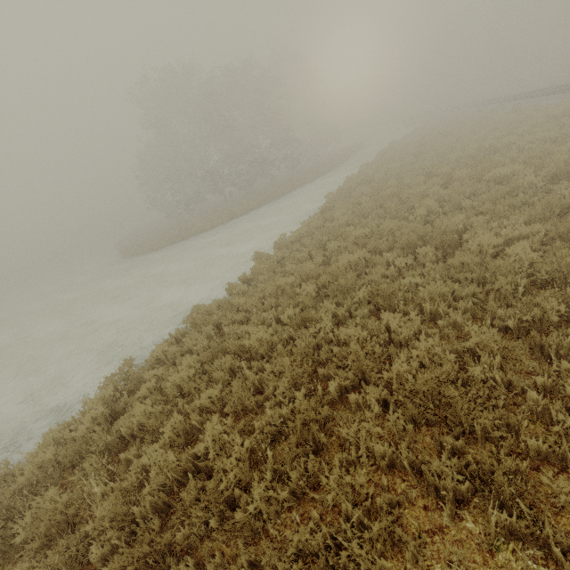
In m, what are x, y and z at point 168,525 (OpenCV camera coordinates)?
(-1.42, 2.95, 3.49)

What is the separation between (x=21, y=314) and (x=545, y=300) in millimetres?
31606

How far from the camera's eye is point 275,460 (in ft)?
13.4

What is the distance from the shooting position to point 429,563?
2.65 metres

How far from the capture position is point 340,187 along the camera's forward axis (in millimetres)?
19156

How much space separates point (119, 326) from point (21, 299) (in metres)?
29.9

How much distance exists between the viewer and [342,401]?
4.54 m

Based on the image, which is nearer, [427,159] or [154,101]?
[427,159]

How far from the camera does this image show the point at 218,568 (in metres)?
3.07

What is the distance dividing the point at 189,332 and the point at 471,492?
274 inches

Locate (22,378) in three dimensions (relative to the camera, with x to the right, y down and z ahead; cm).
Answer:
(-1020, 365, 1109)

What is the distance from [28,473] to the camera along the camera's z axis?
15.8ft

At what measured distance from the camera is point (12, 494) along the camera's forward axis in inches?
193

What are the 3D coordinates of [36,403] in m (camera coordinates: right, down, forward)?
(-7.77, 3.68, 8.89)

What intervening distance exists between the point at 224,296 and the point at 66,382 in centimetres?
583

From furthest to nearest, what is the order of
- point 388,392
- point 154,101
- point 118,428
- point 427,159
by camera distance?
point 154,101
point 427,159
point 118,428
point 388,392

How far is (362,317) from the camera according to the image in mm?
6094

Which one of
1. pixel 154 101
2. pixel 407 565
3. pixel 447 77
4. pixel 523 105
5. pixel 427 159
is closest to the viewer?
pixel 407 565

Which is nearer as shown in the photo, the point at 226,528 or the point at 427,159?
the point at 226,528

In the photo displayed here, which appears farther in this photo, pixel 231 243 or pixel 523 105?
pixel 523 105

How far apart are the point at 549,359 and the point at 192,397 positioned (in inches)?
237

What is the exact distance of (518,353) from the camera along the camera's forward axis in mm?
4145
